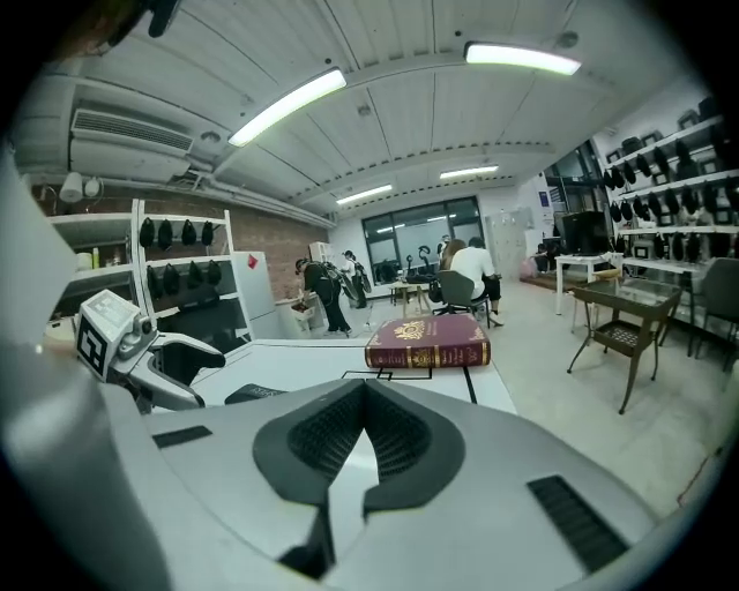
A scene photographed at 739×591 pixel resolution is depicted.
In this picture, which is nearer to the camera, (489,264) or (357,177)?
(489,264)

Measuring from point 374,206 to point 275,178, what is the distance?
279.9cm

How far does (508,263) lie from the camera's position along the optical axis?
373.7 centimetres

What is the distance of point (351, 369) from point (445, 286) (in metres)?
1.85

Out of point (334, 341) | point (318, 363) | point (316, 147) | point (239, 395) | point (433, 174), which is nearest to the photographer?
point (239, 395)

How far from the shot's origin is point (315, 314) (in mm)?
3311

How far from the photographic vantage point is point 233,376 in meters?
0.36

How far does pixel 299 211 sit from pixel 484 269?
3.64 m

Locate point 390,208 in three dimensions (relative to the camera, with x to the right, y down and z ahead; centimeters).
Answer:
(63.2, -237.6, 457.1)

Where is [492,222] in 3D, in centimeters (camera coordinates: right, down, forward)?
(316.1, -181.2, 371.5)

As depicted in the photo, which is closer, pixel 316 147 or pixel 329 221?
pixel 316 147

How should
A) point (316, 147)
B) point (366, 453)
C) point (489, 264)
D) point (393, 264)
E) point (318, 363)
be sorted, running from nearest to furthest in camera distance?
point (366, 453) → point (318, 363) → point (489, 264) → point (316, 147) → point (393, 264)

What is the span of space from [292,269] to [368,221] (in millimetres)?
2532

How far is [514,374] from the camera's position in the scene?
1091 millimetres

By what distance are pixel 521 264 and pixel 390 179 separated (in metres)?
3.91

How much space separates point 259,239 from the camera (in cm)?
281.9

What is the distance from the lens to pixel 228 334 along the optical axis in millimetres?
1176

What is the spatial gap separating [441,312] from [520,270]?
3128mm

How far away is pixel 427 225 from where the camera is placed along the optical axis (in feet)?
14.65

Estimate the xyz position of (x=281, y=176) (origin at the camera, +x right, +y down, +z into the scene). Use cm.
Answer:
(-153.8, -207.5, 255.7)

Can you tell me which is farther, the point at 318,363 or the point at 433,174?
the point at 433,174

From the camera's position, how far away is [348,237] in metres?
4.87

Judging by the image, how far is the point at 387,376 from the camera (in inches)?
11.36
